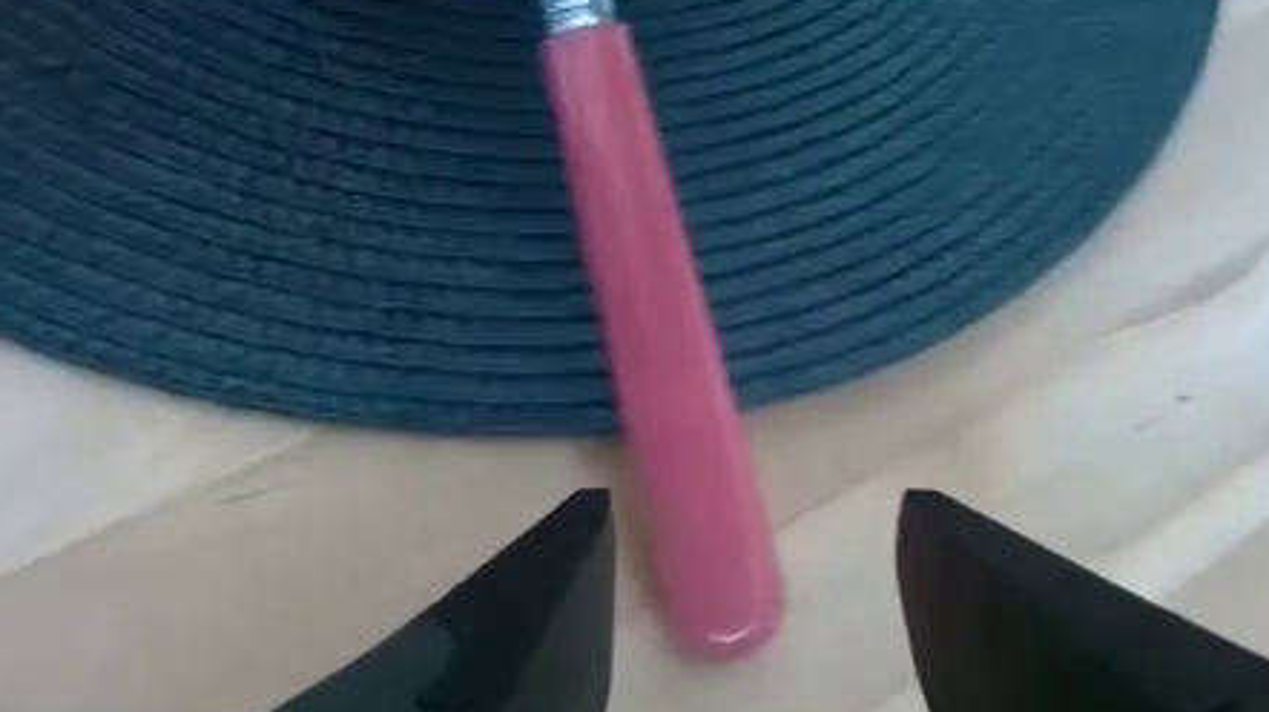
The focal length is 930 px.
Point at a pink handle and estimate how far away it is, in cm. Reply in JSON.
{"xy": [710, 532], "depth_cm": 13.3}
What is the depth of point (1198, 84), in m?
0.214
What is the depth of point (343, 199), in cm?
14.2
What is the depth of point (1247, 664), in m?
0.066
